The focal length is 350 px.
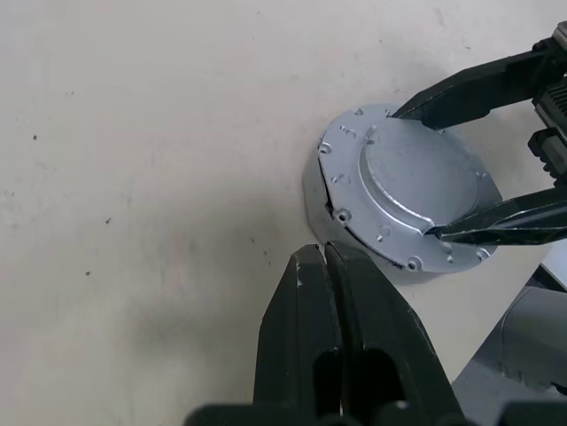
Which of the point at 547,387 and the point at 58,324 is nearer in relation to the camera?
the point at 58,324

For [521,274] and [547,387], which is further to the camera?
[547,387]

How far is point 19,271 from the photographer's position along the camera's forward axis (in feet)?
0.407

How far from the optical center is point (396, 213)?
0.149 m

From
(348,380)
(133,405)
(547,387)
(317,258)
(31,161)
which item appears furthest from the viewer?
(547,387)

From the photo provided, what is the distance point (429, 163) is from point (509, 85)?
0.059 metres

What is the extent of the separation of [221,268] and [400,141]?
10.2 cm

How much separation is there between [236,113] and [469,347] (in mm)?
159

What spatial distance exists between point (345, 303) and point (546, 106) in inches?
6.25

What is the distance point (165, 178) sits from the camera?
15.4 centimetres

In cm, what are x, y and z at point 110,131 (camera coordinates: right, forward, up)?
(-7.8, 15.7, 3.8)

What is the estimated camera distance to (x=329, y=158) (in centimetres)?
15.8

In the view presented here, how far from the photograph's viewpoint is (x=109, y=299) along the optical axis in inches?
5.04

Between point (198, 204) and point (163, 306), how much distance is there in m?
0.046

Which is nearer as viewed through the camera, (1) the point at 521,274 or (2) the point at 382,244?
(2) the point at 382,244

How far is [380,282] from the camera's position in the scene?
0.075m

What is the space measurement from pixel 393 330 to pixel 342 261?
0.022 metres

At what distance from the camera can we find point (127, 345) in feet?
0.405

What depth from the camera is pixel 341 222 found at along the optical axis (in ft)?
0.471

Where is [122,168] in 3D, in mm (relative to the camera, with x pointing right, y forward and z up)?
(-70, 151, 21)

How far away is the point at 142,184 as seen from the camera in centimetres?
15.1

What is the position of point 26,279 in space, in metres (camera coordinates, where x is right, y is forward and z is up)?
(-0.092, 0.124, -0.023)

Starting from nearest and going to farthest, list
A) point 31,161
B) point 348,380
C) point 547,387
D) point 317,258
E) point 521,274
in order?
point 348,380 < point 317,258 < point 31,161 < point 521,274 < point 547,387
